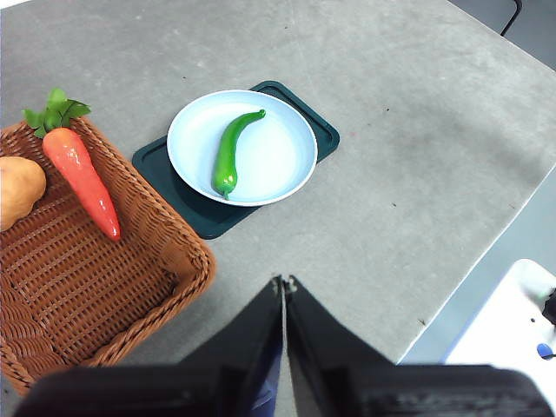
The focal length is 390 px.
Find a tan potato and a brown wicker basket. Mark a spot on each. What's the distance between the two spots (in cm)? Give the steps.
Tan potato: at (17, 188), depth ≈ 40.9 cm
Brown wicker basket: at (82, 294), depth ≈ 41.3 cm
Gap in the image plane ≈ 12.8 cm
Depth gap = 41.3 - 40.9 = 0.4 cm
Total distance = √(gap in the image plane² + depth gap²) = √(12.8² + 0.4²) = 12.8 cm
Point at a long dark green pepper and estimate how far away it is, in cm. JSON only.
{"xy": [231, 151], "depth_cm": 52.2}
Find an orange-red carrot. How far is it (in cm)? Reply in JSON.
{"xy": [82, 177], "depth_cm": 43.6}
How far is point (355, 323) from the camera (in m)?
0.453
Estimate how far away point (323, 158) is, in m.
0.573
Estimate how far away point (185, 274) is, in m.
0.416
